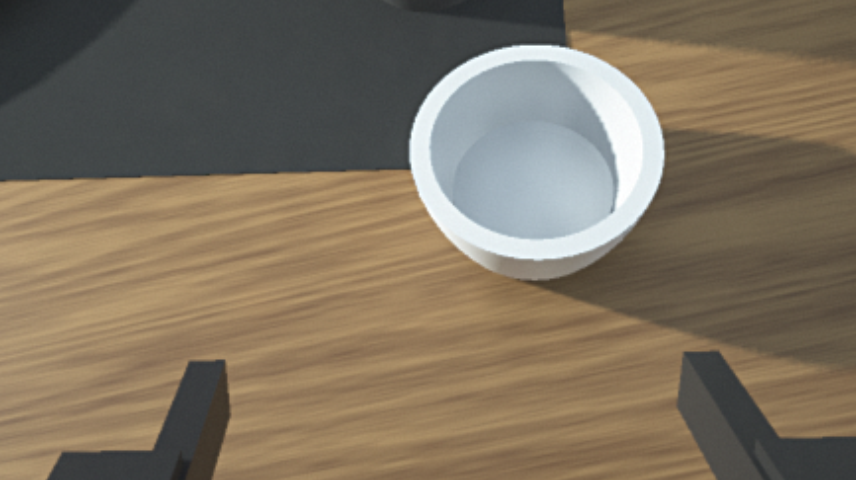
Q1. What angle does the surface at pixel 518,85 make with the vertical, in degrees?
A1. 11°

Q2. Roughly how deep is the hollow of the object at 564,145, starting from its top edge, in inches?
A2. 0.8 inches

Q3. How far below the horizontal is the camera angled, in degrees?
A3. 65°

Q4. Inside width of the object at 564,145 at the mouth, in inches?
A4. 1.8 inches

